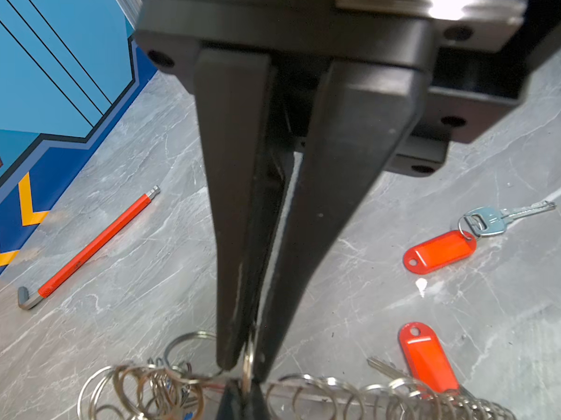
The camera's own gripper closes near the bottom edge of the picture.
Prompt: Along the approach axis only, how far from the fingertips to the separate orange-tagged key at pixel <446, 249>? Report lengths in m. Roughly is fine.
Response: 0.13

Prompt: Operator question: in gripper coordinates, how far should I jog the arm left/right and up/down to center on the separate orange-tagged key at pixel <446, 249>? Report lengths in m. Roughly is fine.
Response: 0.15 to the right / 0.03 down

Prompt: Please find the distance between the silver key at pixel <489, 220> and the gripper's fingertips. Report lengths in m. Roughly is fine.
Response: 0.23

